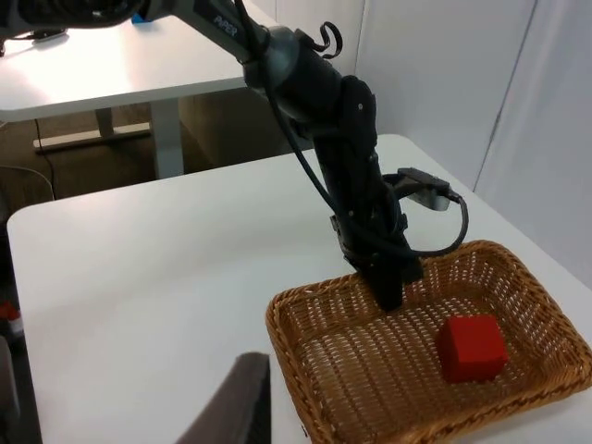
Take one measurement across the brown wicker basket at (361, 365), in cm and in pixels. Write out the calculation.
Real span ≈ 30.3 cm
Opposite edges: (287, 385), (561, 313)
Span in pixels = √((561 − 287)² + (385 − 313)²) = 283 px
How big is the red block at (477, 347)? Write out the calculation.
Real span ≈ 7.0 cm
Opposite edges: (438, 350), (504, 346)
Span in pixels = √((504 − 438)² + (350 − 346)²) = 66 px
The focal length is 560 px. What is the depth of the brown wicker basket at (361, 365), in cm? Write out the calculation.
Distance from the camera = focal length × real span / span in pixels = 560 × 30.3 / 283 = 60.0 cm
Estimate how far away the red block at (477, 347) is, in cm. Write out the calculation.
Distance from the camera = focal length × real span / span in pixels = 560 × 7.0 / 66 = 59.4 cm
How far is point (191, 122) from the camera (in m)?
2.36
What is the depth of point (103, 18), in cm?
34.6
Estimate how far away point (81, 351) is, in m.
0.63
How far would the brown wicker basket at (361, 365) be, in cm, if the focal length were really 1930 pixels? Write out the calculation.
Distance from the camera = focal length × real span / span in pixels = 1930 × 30.3 / 283 = 206.6 cm
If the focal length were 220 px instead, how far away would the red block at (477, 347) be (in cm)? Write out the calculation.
Distance from the camera = focal length × real span / span in pixels = 220 × 7.0 / 66 = 23.3 cm
